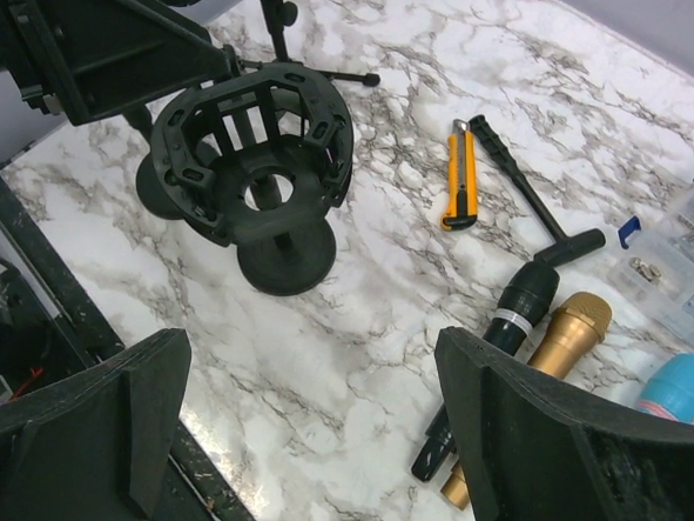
Q1. If a laser pointer held at the orange utility knife @ (459, 216) put its dot on the small tripod @ (278, 12), in which direction across the image was it shining, right or left?
a: right
b: left
A1. b

Q2. Looking at this photo, which side of the small tripod @ (278, 12) holds the orange utility knife @ (459, 216), right or left?
a: left
b: right
A2. b

Q3. Suppose the gripper picks items starting from the bottom of the frame and working up. Which of the small tripod @ (278, 12) or the orange utility knife @ (459, 216) does it pick second?
a: the small tripod
b: the orange utility knife
A3. a

